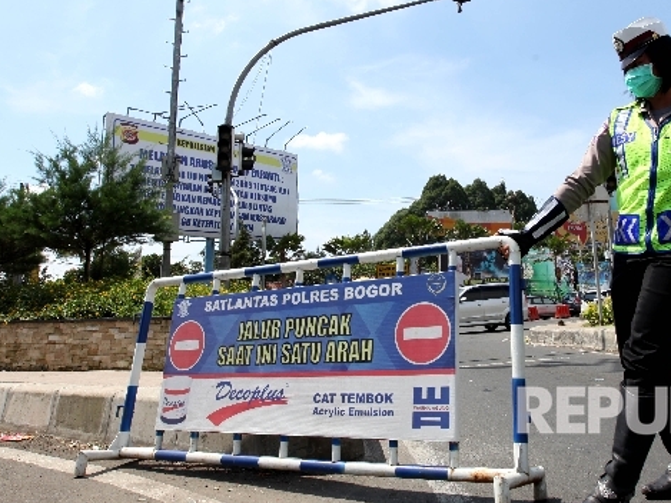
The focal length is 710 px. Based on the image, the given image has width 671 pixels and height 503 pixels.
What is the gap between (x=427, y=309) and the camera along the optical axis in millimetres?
3390

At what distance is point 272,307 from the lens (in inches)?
162

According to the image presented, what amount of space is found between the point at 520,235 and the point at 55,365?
12923 mm

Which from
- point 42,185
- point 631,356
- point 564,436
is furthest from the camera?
point 42,185

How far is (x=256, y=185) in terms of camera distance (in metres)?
32.1

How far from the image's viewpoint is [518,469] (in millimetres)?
2997

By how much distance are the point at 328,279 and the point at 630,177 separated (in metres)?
1.96

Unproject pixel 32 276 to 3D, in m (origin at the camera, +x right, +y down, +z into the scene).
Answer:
(-8.48, 0.66, 21.70)

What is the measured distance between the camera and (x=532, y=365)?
9.75 m

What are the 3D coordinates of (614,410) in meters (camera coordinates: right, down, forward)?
(2.08, 1.19, 5.18)

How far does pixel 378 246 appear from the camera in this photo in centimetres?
6973

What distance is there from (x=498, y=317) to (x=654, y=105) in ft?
66.7

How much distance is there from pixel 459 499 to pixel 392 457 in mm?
377

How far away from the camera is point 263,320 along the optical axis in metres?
4.15

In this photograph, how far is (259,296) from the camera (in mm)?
4222

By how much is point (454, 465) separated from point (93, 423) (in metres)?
3.31

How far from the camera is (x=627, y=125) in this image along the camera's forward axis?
2.88 m

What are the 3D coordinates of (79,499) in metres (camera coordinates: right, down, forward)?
(-1.24, 1.22, 3.81)

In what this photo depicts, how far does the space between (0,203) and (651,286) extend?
20.0m

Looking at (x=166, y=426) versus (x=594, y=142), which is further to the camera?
(x=166, y=426)

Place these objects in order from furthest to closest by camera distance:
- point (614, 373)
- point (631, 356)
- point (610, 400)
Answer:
point (614, 373) > point (610, 400) > point (631, 356)

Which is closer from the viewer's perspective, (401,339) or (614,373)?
(401,339)

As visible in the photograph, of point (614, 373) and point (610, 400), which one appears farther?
point (614, 373)
